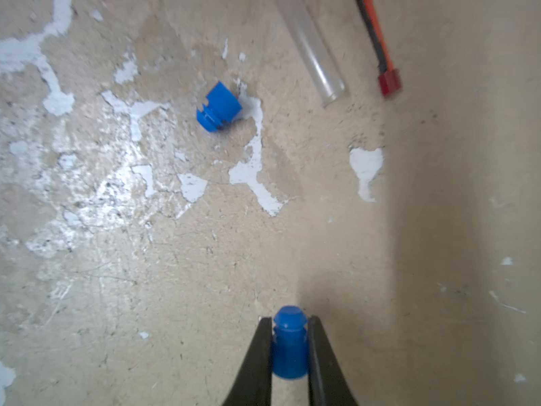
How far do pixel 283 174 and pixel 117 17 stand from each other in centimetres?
11.2

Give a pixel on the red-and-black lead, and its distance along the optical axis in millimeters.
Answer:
(390,82), 122 millimeters

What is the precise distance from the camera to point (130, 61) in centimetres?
12.1

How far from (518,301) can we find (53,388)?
10.57 inches

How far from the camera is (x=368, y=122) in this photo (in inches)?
5.08

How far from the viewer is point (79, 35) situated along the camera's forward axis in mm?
120

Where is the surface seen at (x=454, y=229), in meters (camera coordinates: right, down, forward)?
(0.114, 0.015, 0.133)

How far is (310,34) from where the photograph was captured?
12.6cm

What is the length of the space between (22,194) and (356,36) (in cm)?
19.0

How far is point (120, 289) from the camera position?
0.121 metres

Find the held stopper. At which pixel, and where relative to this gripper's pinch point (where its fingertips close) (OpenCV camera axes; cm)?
[288,351], offset (-0.1, 0.1, -1.0)

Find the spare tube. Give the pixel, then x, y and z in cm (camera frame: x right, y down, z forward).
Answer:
(314, 56), at (2.5, -7.7, 12.6)

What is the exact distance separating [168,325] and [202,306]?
19 millimetres

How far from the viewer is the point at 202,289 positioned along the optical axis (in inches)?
4.86

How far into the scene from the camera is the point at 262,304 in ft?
0.411

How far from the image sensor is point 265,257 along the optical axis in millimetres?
125

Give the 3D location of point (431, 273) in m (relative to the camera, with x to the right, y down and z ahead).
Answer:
(0.099, 0.040, 0.132)

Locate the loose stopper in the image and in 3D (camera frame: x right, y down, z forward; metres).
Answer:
(219, 107), at (-0.024, -0.043, 0.111)
